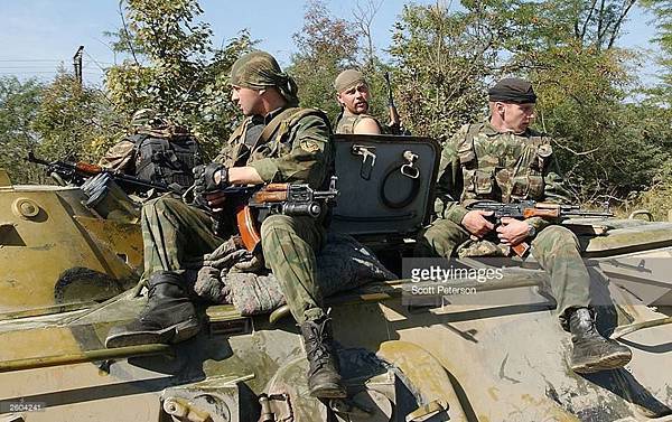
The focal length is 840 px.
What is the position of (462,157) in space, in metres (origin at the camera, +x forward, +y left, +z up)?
(5.53, -0.83, 0.36)

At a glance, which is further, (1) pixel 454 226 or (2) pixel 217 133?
(2) pixel 217 133

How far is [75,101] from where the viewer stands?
56.1ft

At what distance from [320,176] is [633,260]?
6.74ft

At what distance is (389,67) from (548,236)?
1481 centimetres

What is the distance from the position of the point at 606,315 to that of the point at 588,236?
56 centimetres

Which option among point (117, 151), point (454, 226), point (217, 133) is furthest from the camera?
point (217, 133)

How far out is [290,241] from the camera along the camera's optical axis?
13.1ft

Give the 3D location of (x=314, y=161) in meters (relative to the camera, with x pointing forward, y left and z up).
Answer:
(4.19, 0.11, 0.25)

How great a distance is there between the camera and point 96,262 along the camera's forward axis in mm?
4629

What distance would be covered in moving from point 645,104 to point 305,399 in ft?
64.6

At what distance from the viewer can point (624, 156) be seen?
21.4m

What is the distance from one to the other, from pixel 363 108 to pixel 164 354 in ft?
9.97

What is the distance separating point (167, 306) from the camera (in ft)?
12.6

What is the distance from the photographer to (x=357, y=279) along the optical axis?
4.37m

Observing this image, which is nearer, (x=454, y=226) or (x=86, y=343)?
(x=86, y=343)

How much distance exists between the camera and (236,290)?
4074mm

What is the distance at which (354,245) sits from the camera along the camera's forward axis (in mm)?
4594

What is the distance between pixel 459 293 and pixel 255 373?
1.23 metres

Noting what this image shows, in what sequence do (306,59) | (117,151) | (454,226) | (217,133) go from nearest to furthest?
1. (454,226)
2. (117,151)
3. (217,133)
4. (306,59)

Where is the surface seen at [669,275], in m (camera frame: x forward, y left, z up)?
(4.99, -1.99, -0.39)

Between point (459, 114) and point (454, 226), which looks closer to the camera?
point (454, 226)

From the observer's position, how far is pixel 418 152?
534 centimetres
